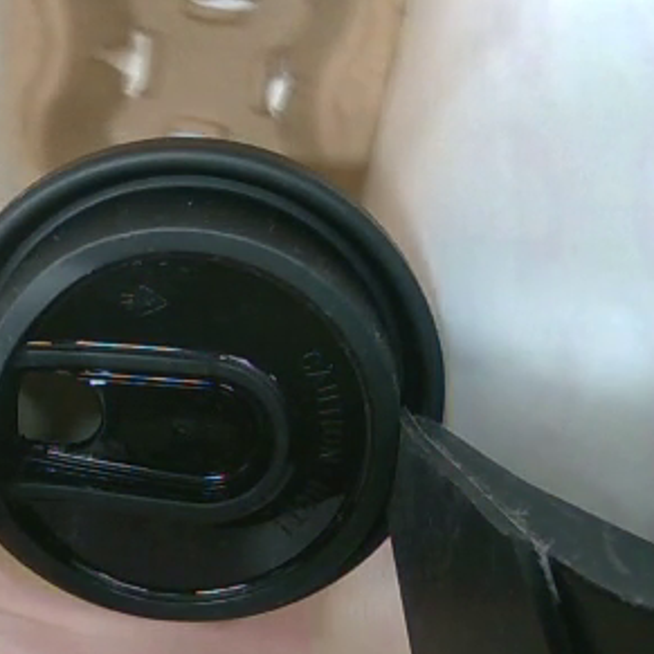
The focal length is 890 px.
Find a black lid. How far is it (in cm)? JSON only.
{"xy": [185, 347], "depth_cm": 13.7}
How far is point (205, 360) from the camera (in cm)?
13.5
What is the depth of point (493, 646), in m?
0.093
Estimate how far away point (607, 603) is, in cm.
6.9
